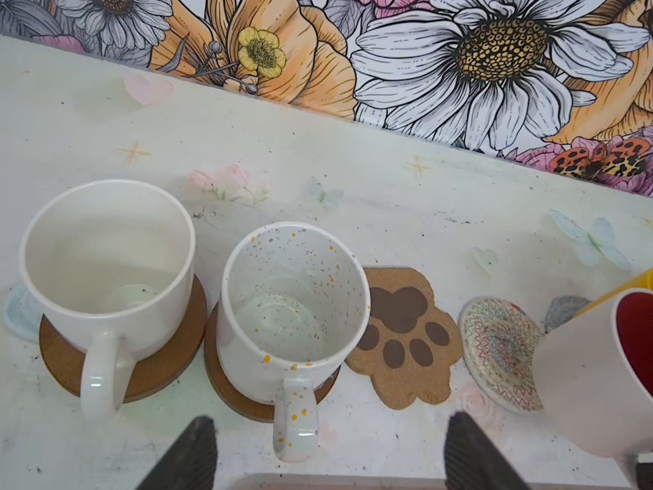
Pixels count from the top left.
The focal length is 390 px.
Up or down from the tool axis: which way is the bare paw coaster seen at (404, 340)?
down
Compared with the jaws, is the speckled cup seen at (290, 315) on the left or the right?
left
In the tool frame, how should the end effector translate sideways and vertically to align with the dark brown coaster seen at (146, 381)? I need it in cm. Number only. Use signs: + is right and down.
(-12.4, 12.4)
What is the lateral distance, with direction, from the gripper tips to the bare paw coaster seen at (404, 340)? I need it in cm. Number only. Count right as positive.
6.7
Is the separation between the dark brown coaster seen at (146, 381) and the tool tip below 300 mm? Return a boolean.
True
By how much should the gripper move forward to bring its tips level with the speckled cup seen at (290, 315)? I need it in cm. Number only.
18.4
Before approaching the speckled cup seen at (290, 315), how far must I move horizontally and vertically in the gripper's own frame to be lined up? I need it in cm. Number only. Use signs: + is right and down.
(-3.1, 11.6)
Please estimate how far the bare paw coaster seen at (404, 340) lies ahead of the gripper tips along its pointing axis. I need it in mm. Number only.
200
